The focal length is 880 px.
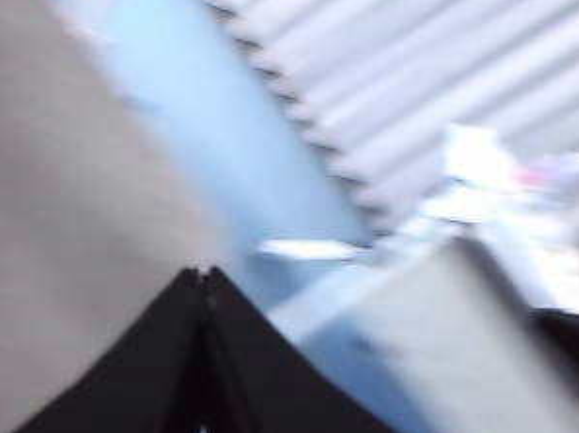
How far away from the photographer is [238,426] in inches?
3.65

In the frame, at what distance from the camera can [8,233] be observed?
0.636m

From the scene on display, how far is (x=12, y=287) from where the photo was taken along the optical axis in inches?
24.24

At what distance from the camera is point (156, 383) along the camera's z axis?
0.314ft

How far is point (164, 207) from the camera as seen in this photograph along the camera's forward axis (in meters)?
0.840

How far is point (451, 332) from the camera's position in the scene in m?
2.114

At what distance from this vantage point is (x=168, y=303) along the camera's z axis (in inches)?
4.61

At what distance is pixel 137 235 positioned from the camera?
779 millimetres

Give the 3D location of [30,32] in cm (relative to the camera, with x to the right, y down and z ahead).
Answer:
(-23.6, -16.7, 77.8)

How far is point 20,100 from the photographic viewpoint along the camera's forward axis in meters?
0.718

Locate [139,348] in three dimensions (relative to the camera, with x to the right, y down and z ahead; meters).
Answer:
(-0.017, 0.015, 0.103)

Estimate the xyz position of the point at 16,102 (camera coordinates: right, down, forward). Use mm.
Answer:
(-226, -94, 714)
